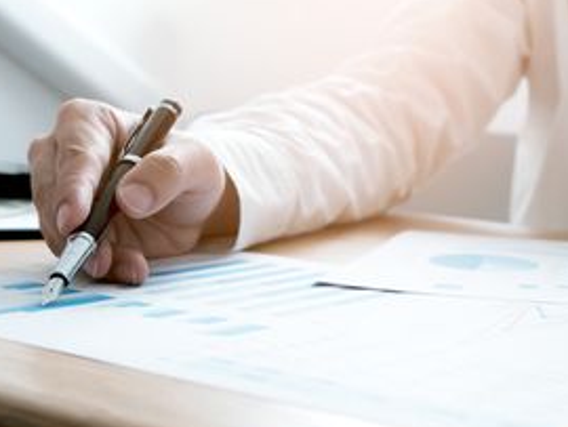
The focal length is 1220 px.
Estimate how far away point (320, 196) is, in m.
0.832
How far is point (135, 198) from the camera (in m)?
0.638
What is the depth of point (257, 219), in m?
0.755
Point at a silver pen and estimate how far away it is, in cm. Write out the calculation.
Location: (108, 196)
Edges: (43, 303), (169, 99)
Apparent size = sqrt((169 - 43)**2 + (303 - 99)**2) = 240 px
Physical size ~ 12.6 cm
Distance = focal length * physical size / apparent size = 1220 * 12.6 / 240 = 64.0 cm
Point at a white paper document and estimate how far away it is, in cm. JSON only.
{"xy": [554, 274], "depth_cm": 69.5}
